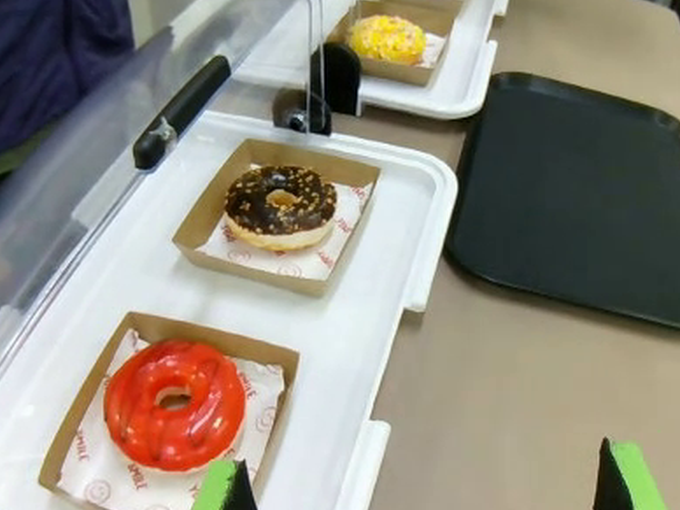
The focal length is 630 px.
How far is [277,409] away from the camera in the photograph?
40.6cm

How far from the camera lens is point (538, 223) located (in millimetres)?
556

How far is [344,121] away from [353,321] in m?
0.264

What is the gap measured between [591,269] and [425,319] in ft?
0.533

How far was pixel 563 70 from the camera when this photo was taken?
75.8 cm

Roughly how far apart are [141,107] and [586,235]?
400 mm

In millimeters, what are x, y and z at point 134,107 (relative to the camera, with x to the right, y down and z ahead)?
(-116, -83, 338)

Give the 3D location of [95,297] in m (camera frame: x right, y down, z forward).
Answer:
(-0.197, 0.031, 0.483)

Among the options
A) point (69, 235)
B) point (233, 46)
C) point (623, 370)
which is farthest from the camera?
point (623, 370)

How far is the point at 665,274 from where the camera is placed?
1.694ft

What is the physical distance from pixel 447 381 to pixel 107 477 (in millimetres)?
244

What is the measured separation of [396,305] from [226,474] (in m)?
0.352

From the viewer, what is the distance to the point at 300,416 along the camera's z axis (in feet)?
1.357

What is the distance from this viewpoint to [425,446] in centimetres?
40.4

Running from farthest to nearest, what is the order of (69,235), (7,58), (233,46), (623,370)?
(7,58) > (623,370) > (233,46) > (69,235)

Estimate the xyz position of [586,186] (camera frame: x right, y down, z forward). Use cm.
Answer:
(24.4, -7.1, 59.6)

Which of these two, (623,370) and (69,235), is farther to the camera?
(623,370)

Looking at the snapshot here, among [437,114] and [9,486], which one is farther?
[437,114]

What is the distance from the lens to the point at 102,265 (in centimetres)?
50.5

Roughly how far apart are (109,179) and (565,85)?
58.5cm

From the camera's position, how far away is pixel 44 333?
0.457 m

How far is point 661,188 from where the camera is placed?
599 mm

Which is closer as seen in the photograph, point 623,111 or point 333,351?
point 333,351
